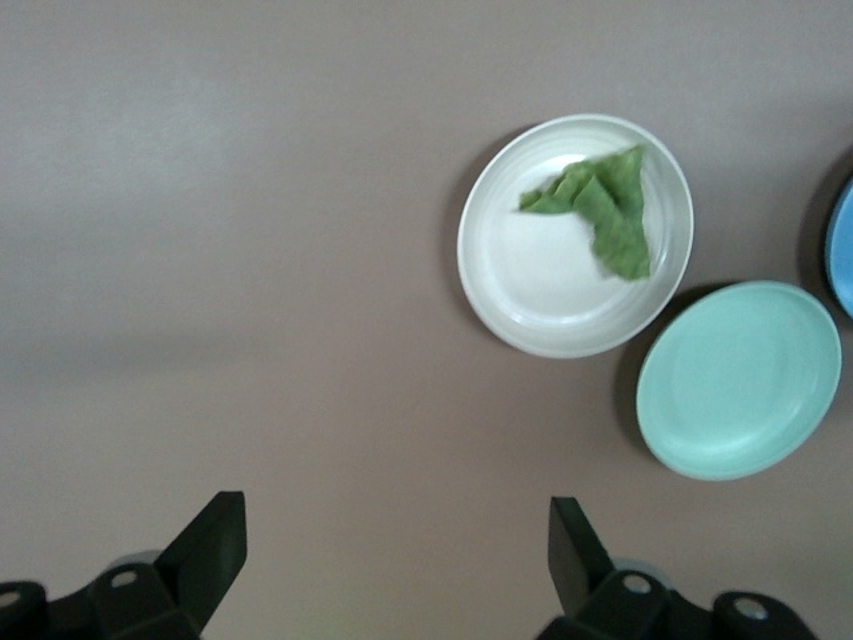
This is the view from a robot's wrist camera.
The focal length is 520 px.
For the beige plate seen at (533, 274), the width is 20.1 cm.
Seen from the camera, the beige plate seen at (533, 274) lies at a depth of 44.9 cm.
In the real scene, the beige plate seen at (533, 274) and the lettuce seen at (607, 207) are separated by 8.1 cm, point to point.
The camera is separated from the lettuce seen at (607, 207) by 41.0 cm.
